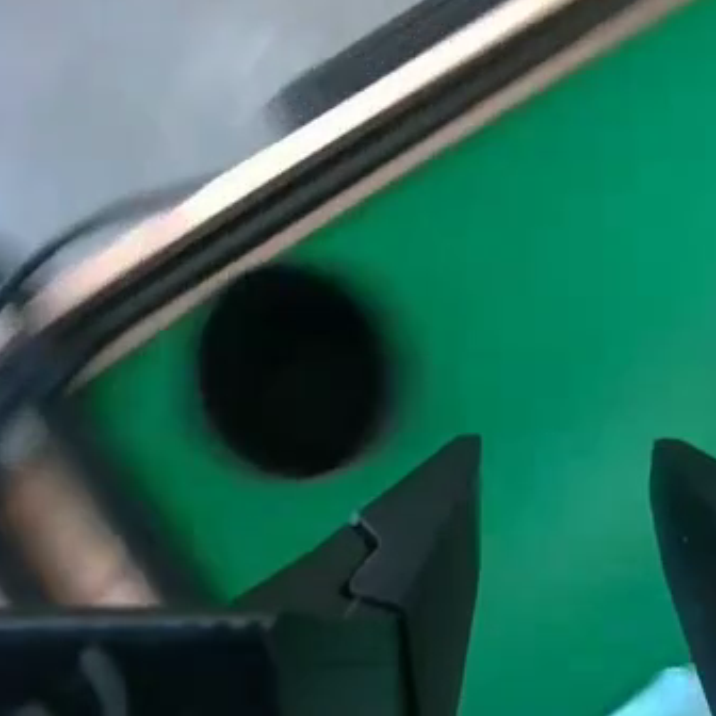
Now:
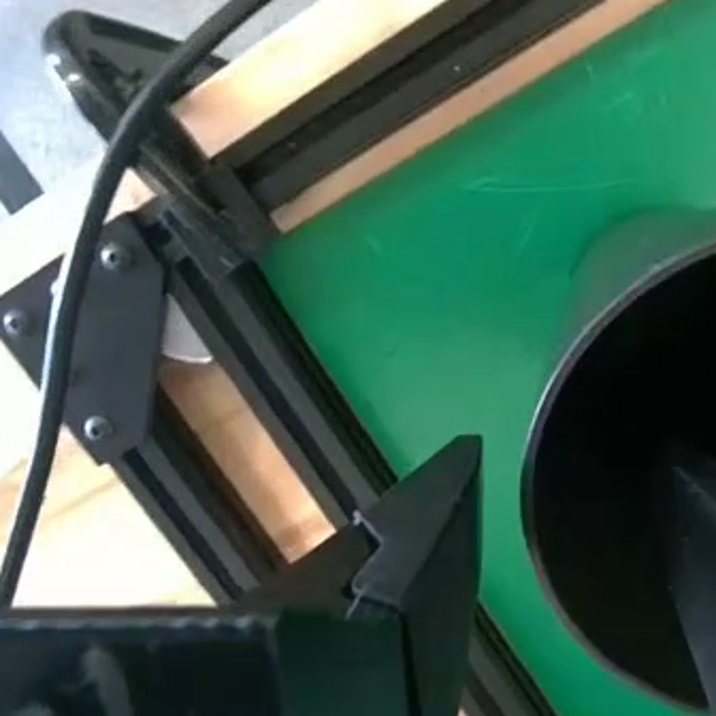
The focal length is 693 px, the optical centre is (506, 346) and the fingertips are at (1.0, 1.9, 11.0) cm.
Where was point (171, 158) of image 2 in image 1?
[15, 328]
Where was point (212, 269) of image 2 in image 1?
[37, 396]
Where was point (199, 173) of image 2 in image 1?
[34, 337]
